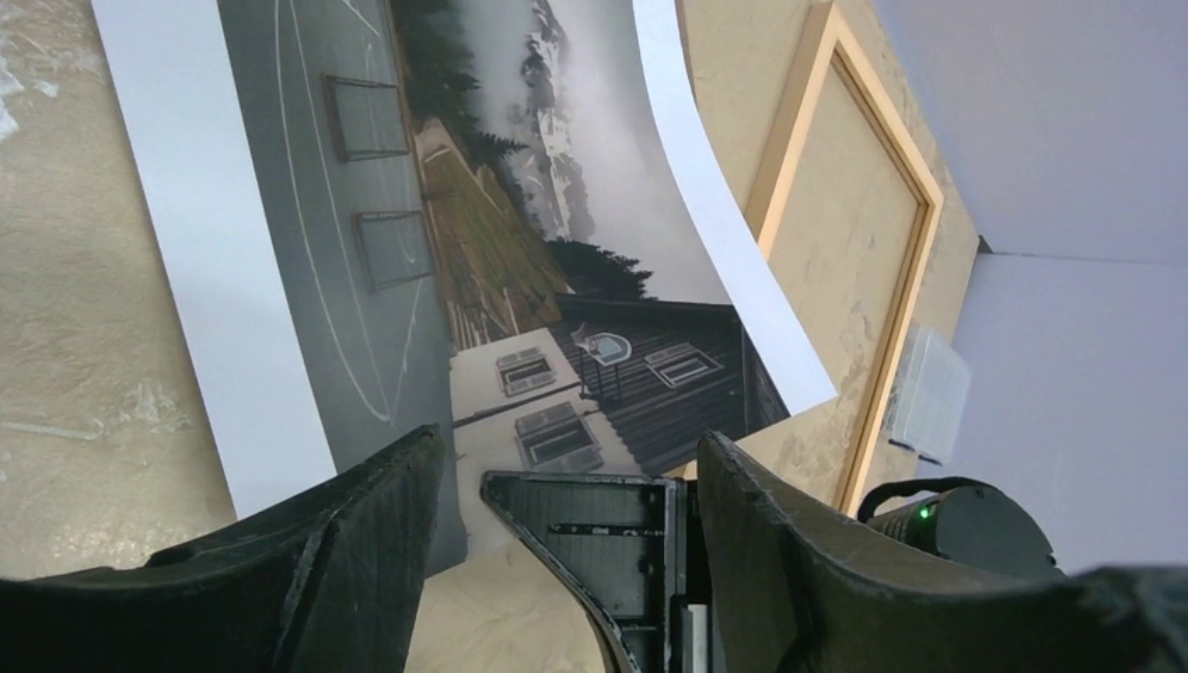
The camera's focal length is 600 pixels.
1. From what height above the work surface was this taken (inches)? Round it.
11 inches
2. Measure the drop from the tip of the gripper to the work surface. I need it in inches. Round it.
7 inches
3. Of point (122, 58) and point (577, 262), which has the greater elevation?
point (577, 262)
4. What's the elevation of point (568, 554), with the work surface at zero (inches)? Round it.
4 inches
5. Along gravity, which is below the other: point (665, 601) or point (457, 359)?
point (457, 359)
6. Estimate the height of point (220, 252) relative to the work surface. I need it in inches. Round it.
0 inches
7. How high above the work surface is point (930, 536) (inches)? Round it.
8 inches
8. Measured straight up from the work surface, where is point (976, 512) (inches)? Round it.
9 inches
